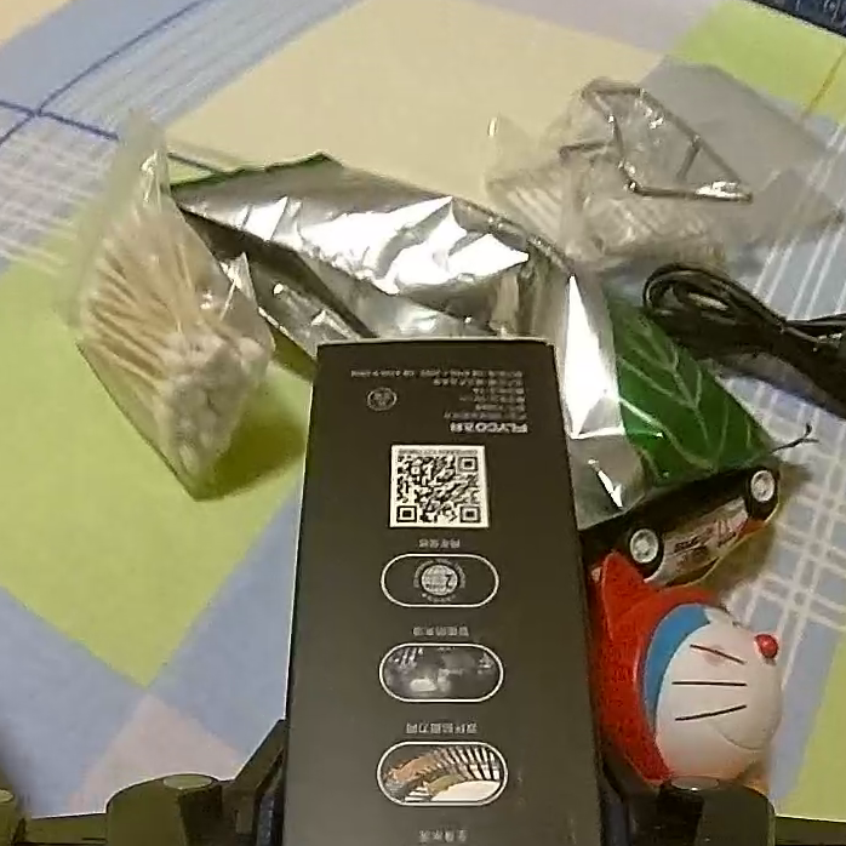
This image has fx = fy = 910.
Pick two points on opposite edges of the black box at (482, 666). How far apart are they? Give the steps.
Physical size ≈ 3.7 cm
Opposite edges: (291, 666), (586, 666)
Apparent size = 586 - 291 = 295 px
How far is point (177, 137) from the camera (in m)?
0.323
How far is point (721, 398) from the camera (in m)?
0.218
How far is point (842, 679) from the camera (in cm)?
21.2
